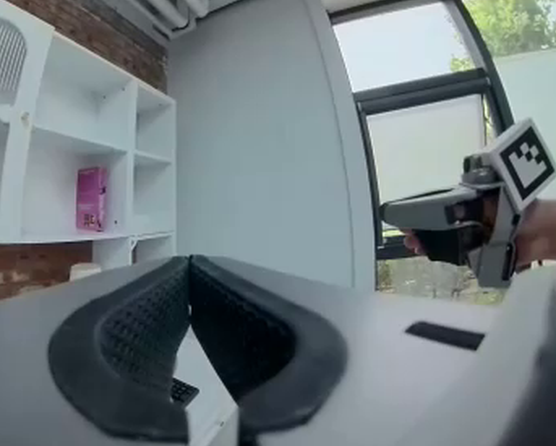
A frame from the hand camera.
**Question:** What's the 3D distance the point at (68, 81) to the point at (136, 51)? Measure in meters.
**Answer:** 0.664 m

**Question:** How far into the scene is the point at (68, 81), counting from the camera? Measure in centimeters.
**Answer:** 60.7 cm

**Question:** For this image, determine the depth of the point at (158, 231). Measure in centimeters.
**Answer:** 94.5 cm

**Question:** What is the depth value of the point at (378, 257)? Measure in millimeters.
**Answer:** 1513 mm

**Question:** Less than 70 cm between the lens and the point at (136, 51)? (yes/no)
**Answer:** no

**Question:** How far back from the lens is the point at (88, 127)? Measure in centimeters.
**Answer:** 74.7 cm

